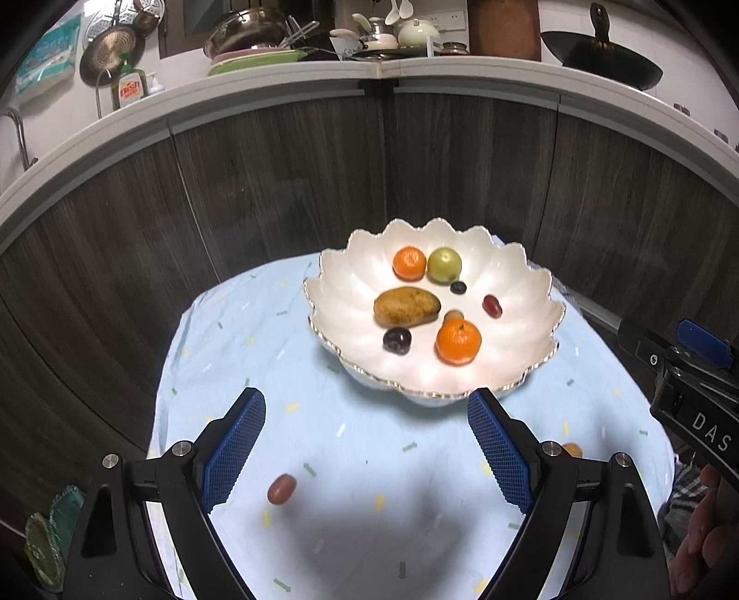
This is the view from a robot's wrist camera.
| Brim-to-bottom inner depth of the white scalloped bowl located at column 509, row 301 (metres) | 0.062 m |
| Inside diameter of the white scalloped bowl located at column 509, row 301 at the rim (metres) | 0.273 m |
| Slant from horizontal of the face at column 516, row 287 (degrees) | 55° |
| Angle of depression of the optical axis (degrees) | 41° |
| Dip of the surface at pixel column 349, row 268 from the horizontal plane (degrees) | 56° |
